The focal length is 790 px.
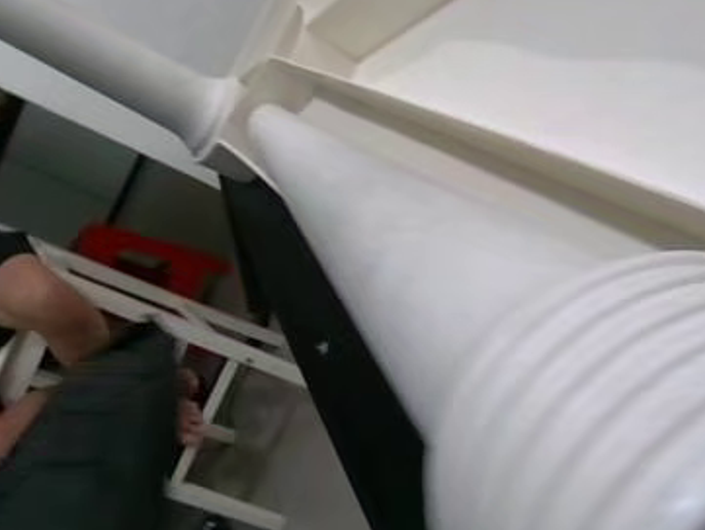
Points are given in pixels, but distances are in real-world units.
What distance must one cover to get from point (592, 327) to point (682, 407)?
15 millimetres

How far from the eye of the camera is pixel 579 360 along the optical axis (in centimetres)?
8.4

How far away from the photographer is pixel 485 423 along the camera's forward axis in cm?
9.1

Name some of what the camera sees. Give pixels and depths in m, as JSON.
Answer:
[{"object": "held leg", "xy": [616, 427], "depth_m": 0.076}]

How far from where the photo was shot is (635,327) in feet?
0.274

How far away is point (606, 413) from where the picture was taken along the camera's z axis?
0.077 meters

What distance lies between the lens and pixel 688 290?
87mm

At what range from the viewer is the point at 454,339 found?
110 millimetres

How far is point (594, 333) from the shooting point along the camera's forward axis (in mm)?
85

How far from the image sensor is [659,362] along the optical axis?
0.078m

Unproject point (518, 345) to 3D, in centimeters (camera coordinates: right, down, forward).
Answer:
(1.8, 0.9, 9.2)

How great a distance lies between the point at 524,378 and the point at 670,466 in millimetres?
21

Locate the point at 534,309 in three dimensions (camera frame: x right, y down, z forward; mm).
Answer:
(21, 5, 95)
